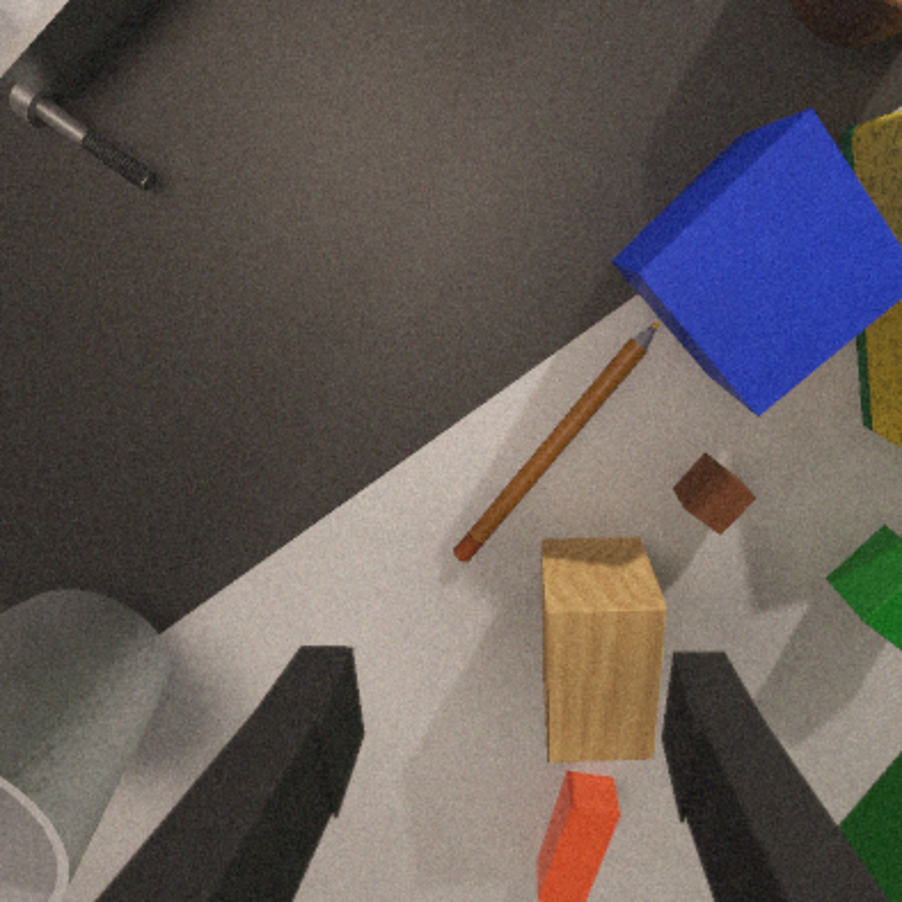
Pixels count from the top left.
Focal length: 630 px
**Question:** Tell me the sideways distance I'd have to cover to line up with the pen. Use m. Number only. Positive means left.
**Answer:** -0.011

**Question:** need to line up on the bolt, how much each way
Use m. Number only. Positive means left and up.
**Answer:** [0.120, 0.108]

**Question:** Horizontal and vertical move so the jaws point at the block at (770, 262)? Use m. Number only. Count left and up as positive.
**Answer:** [-0.061, 0.078]

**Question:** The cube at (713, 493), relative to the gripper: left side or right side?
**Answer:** right

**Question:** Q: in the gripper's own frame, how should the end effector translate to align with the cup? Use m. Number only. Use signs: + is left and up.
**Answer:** [0.145, -0.039]

